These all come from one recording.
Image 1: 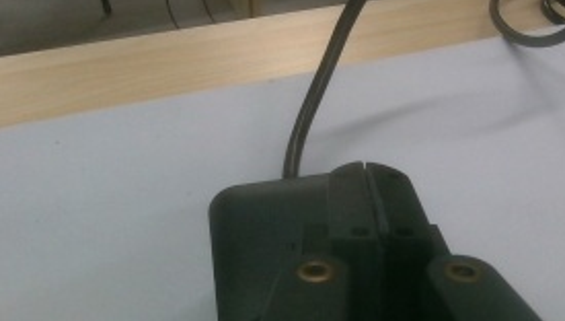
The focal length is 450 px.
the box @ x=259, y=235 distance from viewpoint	5 inches
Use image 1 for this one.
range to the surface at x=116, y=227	8 inches
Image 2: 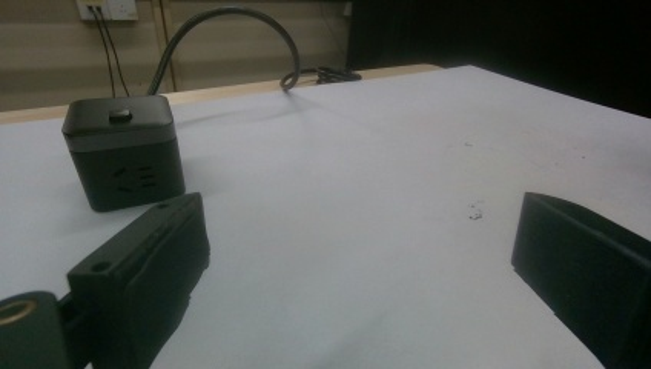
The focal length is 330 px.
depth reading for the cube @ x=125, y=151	8 inches
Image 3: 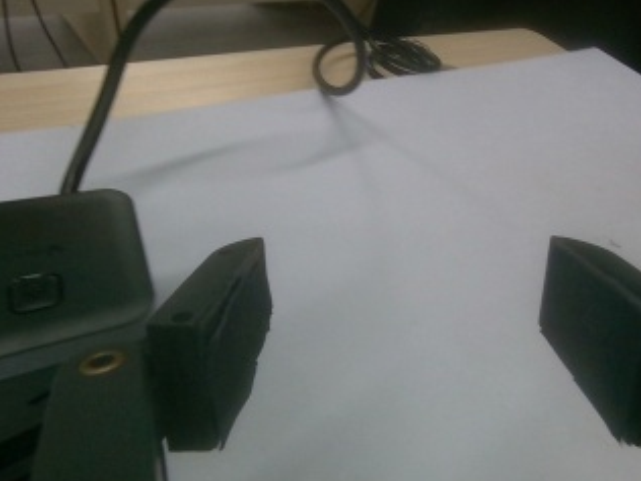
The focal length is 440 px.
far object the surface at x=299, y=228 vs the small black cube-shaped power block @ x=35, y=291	the surface at x=299, y=228
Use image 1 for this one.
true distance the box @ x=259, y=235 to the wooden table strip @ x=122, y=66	9 inches
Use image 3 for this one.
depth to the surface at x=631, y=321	3 inches
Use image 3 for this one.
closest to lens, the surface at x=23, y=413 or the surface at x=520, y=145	the surface at x=23, y=413
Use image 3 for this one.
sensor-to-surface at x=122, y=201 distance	6 inches
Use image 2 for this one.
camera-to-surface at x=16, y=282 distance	7 inches
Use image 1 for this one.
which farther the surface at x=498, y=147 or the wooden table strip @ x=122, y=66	the wooden table strip @ x=122, y=66
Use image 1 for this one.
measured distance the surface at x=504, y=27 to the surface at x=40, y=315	13 inches
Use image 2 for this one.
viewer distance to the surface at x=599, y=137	16 inches
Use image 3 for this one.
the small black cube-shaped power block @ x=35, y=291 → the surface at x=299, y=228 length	5 inches
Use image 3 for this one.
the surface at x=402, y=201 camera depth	11 inches
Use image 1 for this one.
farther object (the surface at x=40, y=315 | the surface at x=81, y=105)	the surface at x=81, y=105
